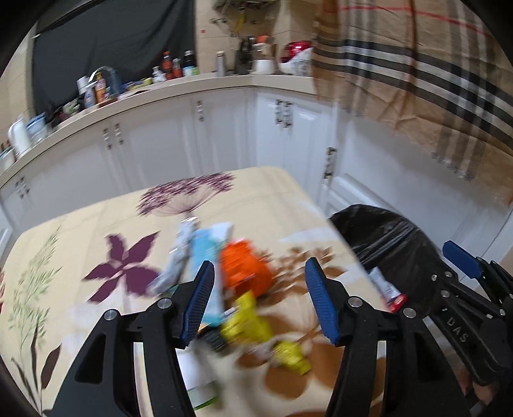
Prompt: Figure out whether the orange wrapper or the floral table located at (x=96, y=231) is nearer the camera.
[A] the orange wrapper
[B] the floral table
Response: [A]

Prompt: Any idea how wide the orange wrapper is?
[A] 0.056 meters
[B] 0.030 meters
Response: [A]

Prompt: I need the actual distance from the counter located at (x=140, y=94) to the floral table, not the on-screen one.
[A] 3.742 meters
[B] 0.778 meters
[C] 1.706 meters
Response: [B]

